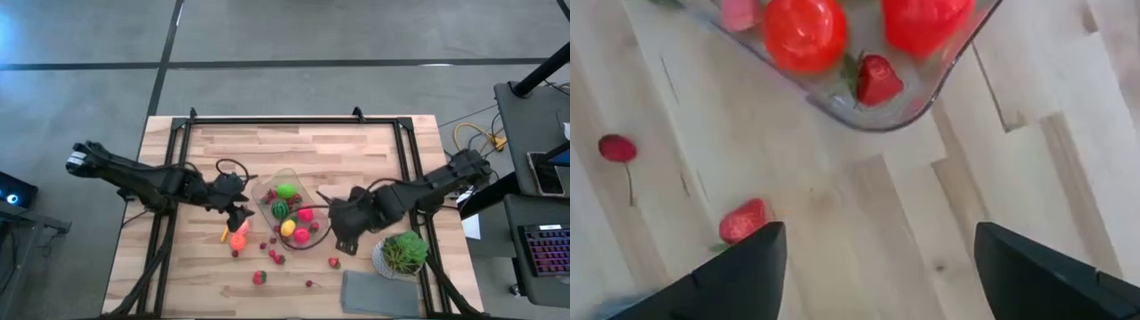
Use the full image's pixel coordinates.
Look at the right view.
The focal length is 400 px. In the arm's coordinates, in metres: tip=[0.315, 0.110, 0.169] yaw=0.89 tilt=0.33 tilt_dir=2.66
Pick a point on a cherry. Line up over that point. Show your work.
Cherry: pixel (618, 146)
Where the gripper would land: (886, 186)
Error right in the image ≈ -0.184 m
Error up in the image ≈ 0.027 m
Image right, in the arm's axes = (cos(yaw), sin(yaw)) = (cos(0.89), sin(0.89)) = (0.629, 0.777)
Image up, in the arm's axes = (-sin(yaw), cos(yaw)) = (-0.777, 0.629)
Move = error right × image right + error up × image up = -0.184 × (0.629, 0.777) + 0.027 × (-0.777, 0.629) = (-0.137, -0.126) m
New position = tip + move = (0.315, 0.110) + (-0.137, -0.126) = (0.178, -0.016) m
Length of the move = √((-0.137)² + (-0.126)²) = 0.186 m
Already lined up (within 0.02 m)? 0.186 ≥ 0.02, so no
